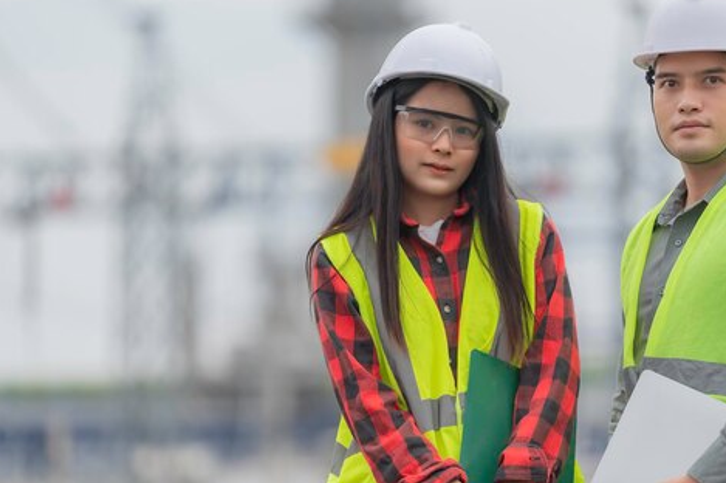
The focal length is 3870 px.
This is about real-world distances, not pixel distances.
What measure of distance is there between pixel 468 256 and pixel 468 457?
406mm

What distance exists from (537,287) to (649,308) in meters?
0.27

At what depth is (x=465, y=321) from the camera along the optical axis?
19.4 ft

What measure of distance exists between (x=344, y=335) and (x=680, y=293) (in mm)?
571

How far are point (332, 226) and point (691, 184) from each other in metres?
0.62

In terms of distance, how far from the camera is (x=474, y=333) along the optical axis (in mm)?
5918

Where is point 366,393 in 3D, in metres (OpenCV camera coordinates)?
(0.00, 0.23, 5.78)

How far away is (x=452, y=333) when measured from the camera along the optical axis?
593 cm

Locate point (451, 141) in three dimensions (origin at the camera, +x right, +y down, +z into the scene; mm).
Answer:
(137, -155, 6022)

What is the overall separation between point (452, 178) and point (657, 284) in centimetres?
42

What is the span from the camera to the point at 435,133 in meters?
6.03

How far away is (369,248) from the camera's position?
6.01 meters

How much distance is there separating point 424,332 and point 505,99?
41cm

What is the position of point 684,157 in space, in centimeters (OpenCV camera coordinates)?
(47, -12, 568)

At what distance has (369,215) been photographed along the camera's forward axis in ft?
20.0

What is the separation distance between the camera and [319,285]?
5.96 metres

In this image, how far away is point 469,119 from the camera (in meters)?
6.04

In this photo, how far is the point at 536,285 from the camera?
599cm
